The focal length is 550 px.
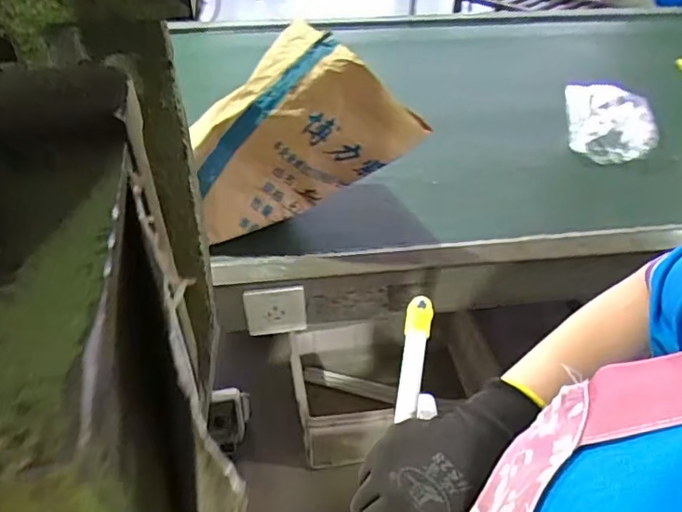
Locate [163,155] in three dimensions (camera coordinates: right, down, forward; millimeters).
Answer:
(-66, -37, 206)

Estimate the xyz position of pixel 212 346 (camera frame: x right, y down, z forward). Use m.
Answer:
(-0.053, 0.038, 0.228)

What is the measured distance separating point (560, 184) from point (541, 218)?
3.10 inches

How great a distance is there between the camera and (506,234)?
3.793 feet

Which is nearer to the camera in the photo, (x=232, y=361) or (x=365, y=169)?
(x=365, y=169)

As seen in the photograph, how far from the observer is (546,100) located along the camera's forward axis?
4.970 ft

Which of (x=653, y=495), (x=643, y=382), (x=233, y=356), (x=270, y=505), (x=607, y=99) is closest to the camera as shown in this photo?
(x=653, y=495)

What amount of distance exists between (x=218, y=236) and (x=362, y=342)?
99.3 cm

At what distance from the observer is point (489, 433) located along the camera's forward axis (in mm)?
367

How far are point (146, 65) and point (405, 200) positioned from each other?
0.912 meters

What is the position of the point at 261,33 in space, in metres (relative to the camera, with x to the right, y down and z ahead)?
(-0.218, -0.611, 1.515)

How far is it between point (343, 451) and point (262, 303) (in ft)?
2.873

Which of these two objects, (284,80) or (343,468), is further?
(343,468)

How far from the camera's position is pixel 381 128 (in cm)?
78.1

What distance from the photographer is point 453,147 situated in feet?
3.508

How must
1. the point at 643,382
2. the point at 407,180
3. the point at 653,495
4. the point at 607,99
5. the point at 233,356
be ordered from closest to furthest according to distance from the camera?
the point at 653,495, the point at 643,382, the point at 407,180, the point at 607,99, the point at 233,356

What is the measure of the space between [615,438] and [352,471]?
143.3cm

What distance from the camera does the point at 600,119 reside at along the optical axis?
3.799 feet

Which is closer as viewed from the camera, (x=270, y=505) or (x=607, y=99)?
(x=607, y=99)

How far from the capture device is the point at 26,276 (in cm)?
9.1

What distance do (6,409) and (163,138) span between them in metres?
0.146

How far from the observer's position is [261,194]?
862mm

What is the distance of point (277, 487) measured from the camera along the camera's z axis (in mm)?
1462
